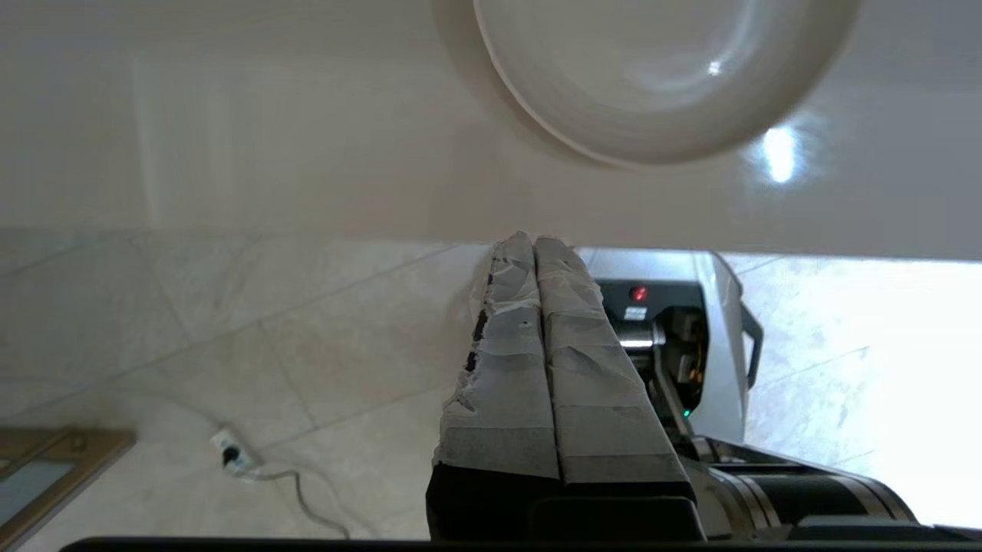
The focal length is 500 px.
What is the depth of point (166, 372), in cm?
129.5
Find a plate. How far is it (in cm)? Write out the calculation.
Pixel: (660, 77)
Opposite edges: (503, 82), (817, 82)
Apparent size = 817 − 503 = 314 px
Physical size ≈ 16.4 cm
Distance = focal length × physical size ÷ apparent size = 500 × 16.4 ÷ 314 = 26.1 cm
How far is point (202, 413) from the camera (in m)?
1.324
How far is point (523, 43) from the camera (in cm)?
27.2
